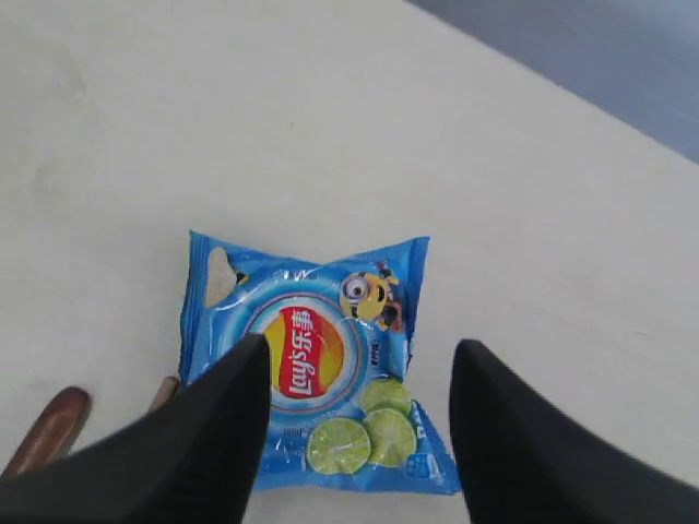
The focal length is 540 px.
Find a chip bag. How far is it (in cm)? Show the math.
Location: (347, 428)
Endpoints: (318, 484), (323, 265)
Size in pixels = sqrt((323 - 318)^2 + (484 - 265)^2) = 219 px
True size: about 9.4 cm
Distance = focal length * true size / size in pixels = 540 * 9.4 / 219 = 23.2 cm
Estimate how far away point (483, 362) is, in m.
0.103
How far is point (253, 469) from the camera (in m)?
0.107
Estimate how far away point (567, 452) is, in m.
0.073
